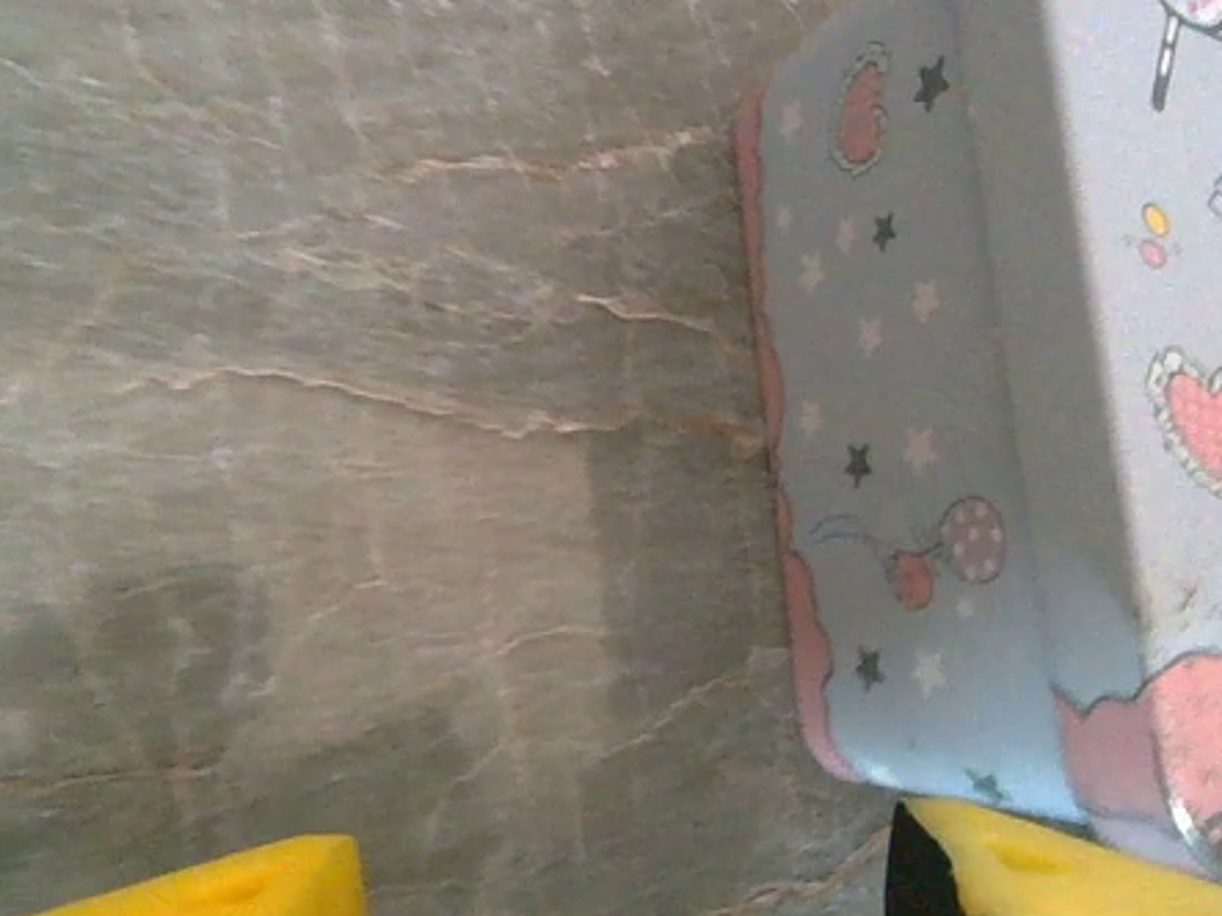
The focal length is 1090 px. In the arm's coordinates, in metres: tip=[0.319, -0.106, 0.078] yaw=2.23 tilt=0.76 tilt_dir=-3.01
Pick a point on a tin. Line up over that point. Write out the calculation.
Tin: at (1176, 205)
Where the gripper would land: (425, 784)
Gap right in the picture ≈ 0.068 m
Gap up in the picture ≈ 0.068 m
Picture right, in the arm's axes = (cos(yaw), sin(yaw)) = (cos(2.23), sin(2.23)) = (-0.612, 0.790)
Picture up, in the arm's axes = (-sin(yaw), cos(yaw)) = (-0.790, -0.612)
Move = gap right * picture right + gap up * picture up = 0.068 * (-0.612, 0.790) + 0.068 * (-0.790, -0.612) = (-0.095, 0.012) m
New position = tip + move = (0.319, -0.106) + (-0.095, 0.012) = (0.224, -0.094) m
Distance to move = sqrt((-0.095)^2 + 0.012^2) = 0.096 m
Lined up before the move (within 0.02 m)? 0.096 >= 0.02, so no
